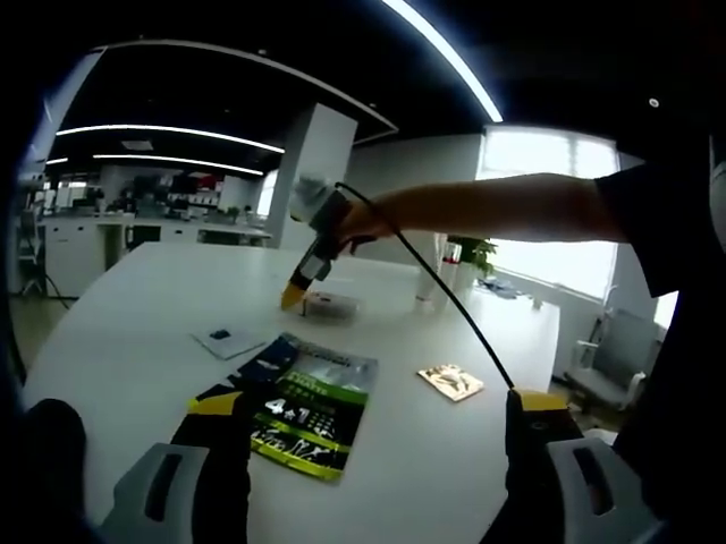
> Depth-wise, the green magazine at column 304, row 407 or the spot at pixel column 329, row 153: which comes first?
green magazine at column 304, row 407
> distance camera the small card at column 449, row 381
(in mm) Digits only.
244
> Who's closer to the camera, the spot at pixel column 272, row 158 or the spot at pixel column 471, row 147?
spot at pixel column 471, row 147
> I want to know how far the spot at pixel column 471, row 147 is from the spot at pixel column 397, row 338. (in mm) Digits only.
2847
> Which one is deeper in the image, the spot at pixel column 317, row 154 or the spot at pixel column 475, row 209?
spot at pixel column 317, row 154
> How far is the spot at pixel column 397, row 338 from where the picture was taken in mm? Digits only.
349
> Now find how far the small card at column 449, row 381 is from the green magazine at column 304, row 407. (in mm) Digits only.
162
